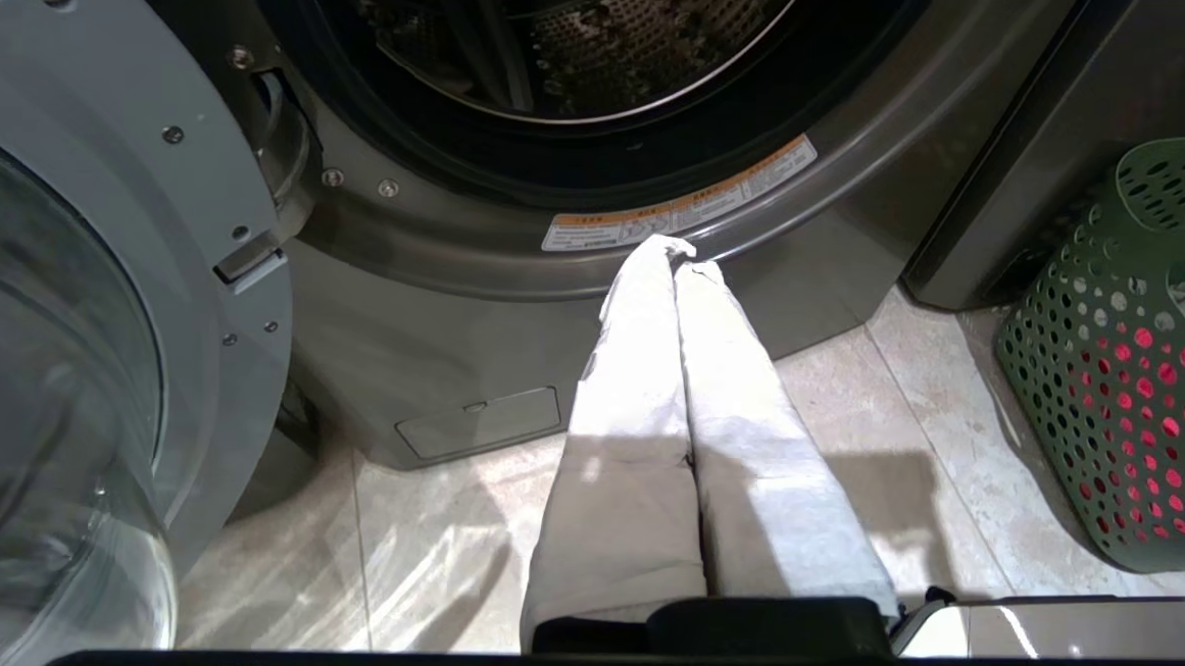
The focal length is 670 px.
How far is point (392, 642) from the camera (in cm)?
69.5
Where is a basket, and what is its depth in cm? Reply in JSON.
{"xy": [1147, 416], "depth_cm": 62.0}
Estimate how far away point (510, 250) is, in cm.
54.0
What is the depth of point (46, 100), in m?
0.236
